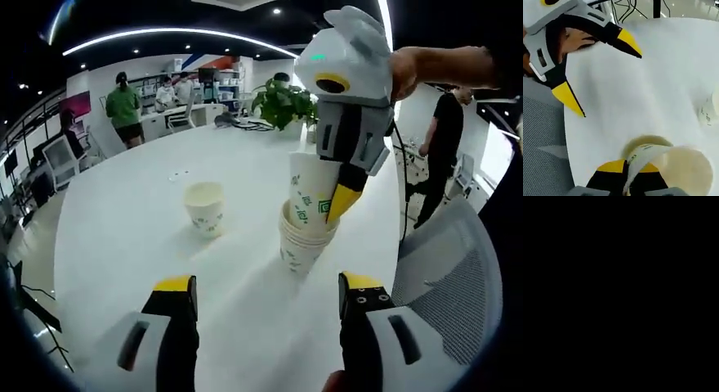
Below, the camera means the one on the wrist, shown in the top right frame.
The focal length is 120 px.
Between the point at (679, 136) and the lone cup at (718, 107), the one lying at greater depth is the point at (679, 136).
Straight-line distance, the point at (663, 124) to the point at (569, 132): 222 millimeters.
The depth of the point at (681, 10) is 1609 millimeters.
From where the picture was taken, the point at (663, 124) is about 232 millimeters away.
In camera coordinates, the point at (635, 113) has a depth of 252 millimeters.
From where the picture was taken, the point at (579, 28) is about 142 millimeters away.
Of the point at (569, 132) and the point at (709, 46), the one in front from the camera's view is the point at (569, 132).
